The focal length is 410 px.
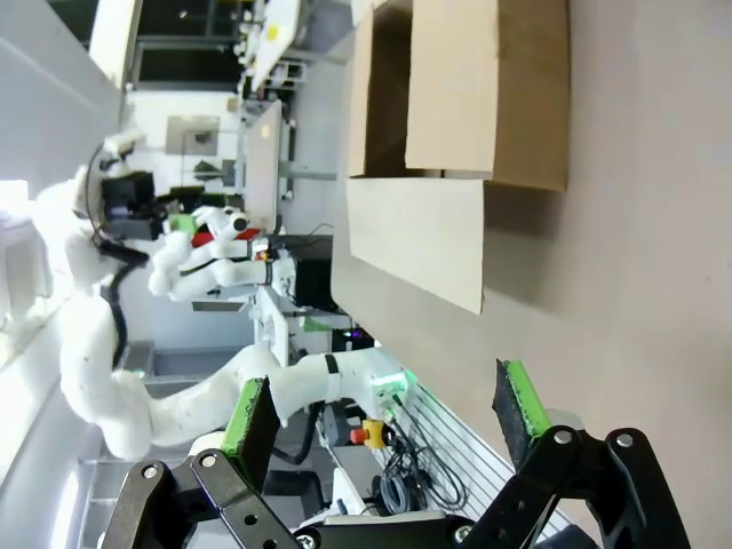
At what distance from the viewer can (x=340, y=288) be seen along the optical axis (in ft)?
3.268

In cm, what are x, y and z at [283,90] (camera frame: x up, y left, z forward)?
(228.3, 98.3, 446.9)

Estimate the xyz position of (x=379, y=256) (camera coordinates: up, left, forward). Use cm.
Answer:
(3.7, -1.7, 55.0)

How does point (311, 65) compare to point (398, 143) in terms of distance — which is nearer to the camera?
point (398, 143)

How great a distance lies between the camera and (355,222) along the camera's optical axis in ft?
2.042

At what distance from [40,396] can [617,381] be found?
3297 mm

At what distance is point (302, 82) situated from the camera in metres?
4.100

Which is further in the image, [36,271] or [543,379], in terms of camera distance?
[36,271]

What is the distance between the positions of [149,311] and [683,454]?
5.230m

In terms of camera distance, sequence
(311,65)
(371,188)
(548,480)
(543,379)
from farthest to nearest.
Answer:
1. (311,65)
2. (371,188)
3. (543,379)
4. (548,480)

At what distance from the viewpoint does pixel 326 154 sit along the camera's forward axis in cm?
340.5

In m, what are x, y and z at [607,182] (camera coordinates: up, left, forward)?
(0.093, -0.218, 0.324)

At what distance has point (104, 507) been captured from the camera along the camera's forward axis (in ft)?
8.172

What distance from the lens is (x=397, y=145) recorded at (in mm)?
574

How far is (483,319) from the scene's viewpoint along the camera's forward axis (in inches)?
19.96

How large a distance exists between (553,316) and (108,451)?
408.4cm

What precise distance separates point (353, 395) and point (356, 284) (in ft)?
0.853

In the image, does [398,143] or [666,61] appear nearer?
[666,61]

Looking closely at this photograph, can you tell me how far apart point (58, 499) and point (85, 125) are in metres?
3.369

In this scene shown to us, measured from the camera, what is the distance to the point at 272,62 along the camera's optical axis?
185.1cm

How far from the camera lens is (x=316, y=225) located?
3.674 meters

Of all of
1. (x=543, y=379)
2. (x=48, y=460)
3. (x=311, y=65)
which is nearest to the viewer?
(x=543, y=379)

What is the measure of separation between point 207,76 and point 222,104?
0.522m
